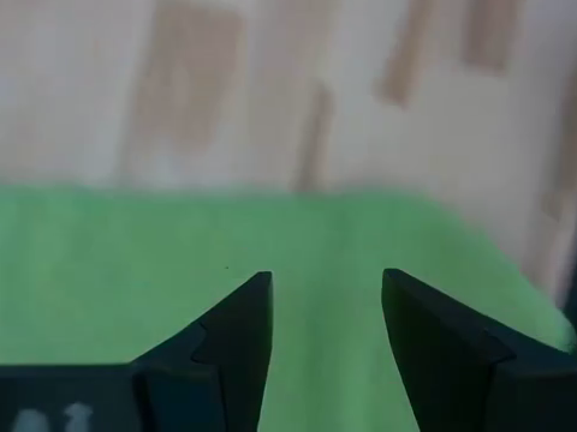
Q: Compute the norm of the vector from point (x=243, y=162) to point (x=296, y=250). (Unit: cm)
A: 5.1
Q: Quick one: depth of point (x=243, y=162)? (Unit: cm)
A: 19.7
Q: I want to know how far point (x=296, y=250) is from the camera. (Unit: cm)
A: 19.3
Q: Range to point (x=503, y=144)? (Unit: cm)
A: 19.3
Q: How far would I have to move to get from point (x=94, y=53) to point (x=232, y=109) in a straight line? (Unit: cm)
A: 7.7
